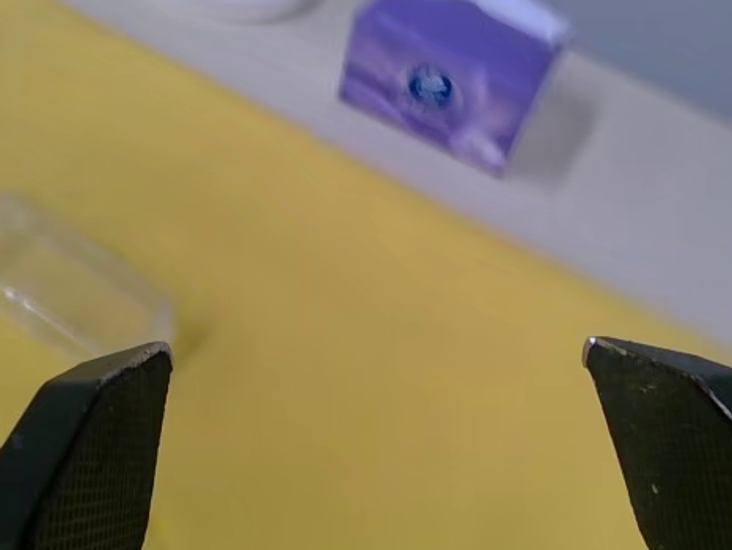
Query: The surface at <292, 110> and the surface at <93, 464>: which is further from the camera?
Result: surface at <292, 110>
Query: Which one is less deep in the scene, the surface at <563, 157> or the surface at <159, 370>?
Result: surface at <159, 370>
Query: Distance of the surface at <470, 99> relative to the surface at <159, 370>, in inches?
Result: 12.8
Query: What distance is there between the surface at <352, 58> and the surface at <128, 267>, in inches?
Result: 8.2
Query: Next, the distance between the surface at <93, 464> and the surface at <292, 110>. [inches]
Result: 13.8
